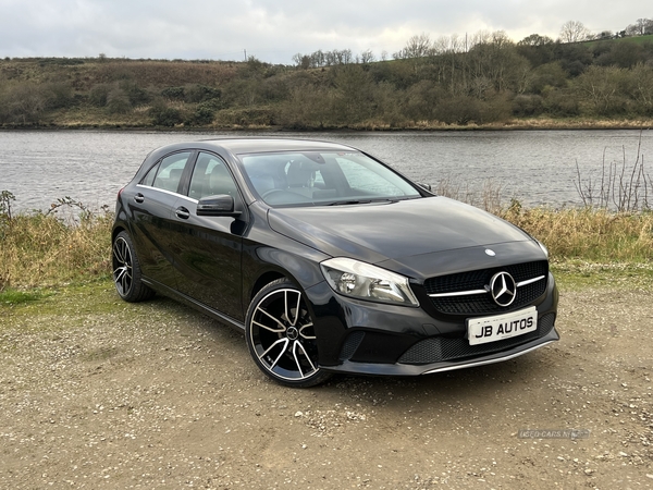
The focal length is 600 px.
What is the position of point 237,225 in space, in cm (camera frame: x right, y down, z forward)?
(-63, -14, 431)

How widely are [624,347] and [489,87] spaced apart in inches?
2907

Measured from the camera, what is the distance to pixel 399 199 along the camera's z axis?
15.6 feet

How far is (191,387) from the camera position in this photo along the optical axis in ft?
13.1

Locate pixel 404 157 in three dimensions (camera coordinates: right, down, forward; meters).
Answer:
(4.61, -5.19, 35.75)

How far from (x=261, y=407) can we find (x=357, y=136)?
2158 inches

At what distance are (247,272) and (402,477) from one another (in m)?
1.83

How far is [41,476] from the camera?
298 cm

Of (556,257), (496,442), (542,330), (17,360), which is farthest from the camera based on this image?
(556,257)

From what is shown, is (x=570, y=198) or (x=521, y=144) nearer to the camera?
(x=570, y=198)

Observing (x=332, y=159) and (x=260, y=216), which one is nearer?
(x=260, y=216)

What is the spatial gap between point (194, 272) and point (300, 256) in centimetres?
142

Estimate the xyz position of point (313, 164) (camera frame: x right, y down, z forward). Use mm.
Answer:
(-103, -657, 4953)

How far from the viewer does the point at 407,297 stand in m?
3.42

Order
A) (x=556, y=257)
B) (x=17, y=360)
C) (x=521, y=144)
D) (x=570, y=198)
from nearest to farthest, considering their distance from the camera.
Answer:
(x=17, y=360) < (x=556, y=257) < (x=570, y=198) < (x=521, y=144)

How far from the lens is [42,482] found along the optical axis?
292 centimetres

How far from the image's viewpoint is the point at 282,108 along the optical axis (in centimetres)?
7250

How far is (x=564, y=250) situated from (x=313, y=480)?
7.08m

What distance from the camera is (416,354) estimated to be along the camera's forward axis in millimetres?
3428

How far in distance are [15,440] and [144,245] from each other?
249cm

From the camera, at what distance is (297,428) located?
338cm

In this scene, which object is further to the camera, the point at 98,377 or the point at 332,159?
the point at 332,159

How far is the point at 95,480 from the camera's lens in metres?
2.92
